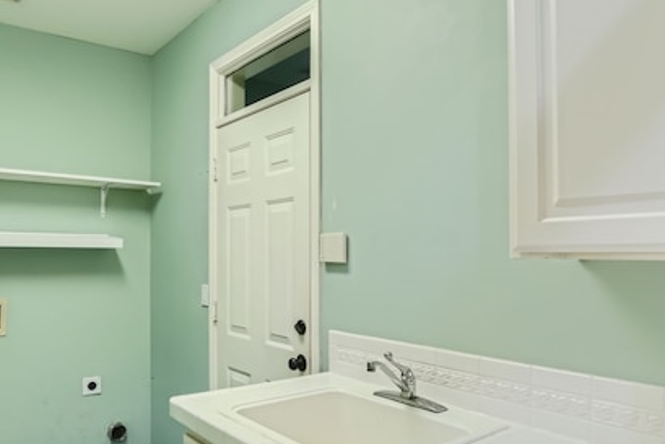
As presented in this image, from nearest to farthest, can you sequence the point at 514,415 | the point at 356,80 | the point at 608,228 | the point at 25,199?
the point at 608,228 → the point at 514,415 → the point at 356,80 → the point at 25,199

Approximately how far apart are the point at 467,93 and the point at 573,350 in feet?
2.59

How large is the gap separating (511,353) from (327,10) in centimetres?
149

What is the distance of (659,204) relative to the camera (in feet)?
3.02

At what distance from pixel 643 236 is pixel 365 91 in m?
1.22

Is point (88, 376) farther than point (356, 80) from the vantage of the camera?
Yes

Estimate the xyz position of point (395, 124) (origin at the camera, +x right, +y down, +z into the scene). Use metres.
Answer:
(0.21, -0.33, 1.84)

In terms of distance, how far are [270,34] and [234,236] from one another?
966 millimetres

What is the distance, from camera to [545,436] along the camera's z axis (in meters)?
1.31

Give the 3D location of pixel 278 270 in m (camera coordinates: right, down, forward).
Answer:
(-0.25, 0.22, 2.33)

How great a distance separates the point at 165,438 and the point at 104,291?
1.02 m

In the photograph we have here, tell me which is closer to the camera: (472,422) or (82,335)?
(472,422)

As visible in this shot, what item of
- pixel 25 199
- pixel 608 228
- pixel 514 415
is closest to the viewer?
pixel 608 228

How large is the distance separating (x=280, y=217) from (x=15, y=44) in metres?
2.10

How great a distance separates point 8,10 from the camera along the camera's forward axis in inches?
115

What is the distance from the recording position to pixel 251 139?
254 cm

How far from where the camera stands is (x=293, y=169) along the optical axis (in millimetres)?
2278

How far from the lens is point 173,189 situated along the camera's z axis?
3227mm

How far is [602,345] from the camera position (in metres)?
1.29

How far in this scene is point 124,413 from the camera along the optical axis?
3.28 meters

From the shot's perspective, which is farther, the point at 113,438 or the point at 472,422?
the point at 113,438

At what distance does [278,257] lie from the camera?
2.34 meters

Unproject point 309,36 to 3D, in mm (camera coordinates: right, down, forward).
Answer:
(-105, -790, 2322)
